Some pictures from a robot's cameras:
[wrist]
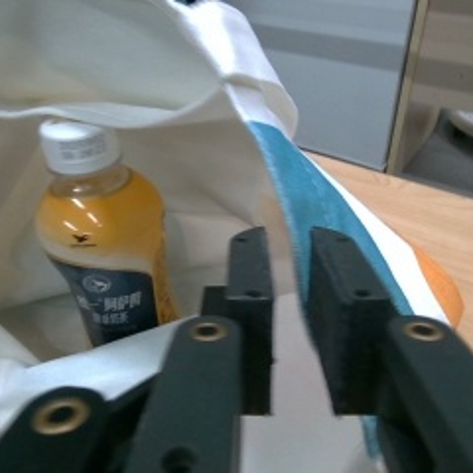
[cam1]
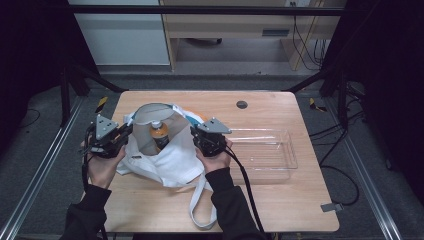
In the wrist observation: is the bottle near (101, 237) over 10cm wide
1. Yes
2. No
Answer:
2. No
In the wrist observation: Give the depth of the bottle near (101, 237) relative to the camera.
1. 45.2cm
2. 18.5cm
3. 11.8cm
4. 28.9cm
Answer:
2. 18.5cm
